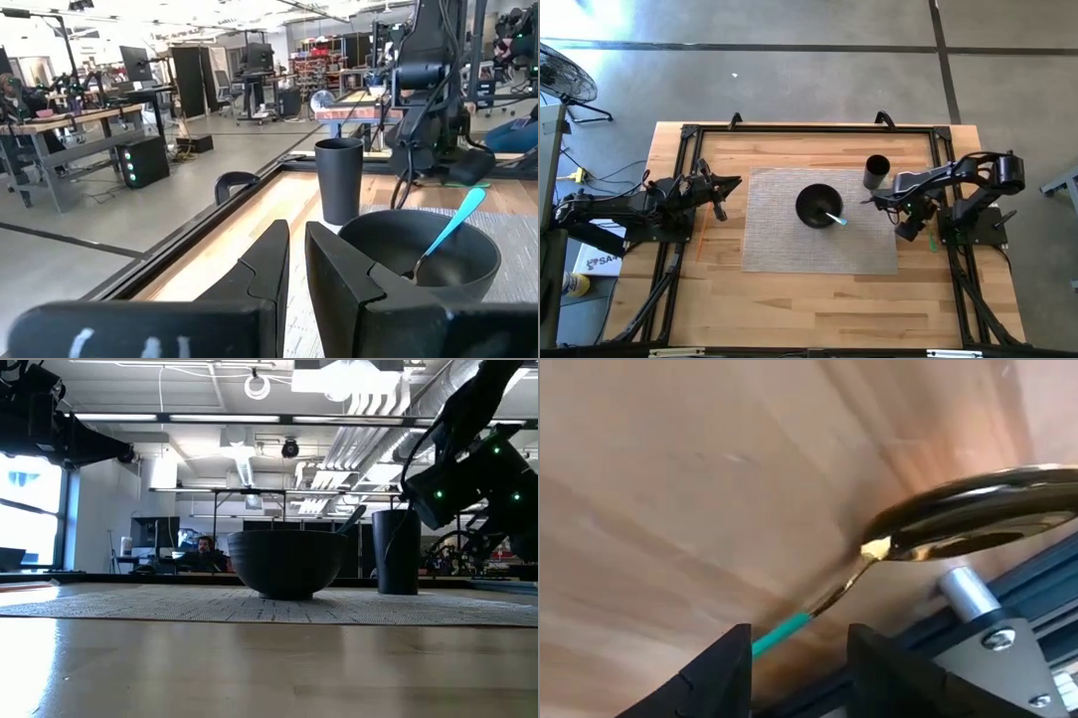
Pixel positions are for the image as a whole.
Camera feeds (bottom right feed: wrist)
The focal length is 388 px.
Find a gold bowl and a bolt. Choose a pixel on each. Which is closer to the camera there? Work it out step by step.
Gold bowl: pixel (987, 505), depth: about 8.2 cm
Bolt: pixel (999, 637), depth: about 11.7 cm
Depths: 8.2 < 11.7
Closer: gold bowl
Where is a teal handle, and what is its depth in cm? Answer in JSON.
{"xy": [779, 634], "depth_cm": 12.6}
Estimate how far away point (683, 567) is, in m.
0.095
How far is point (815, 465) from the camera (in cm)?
8.2
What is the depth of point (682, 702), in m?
0.063
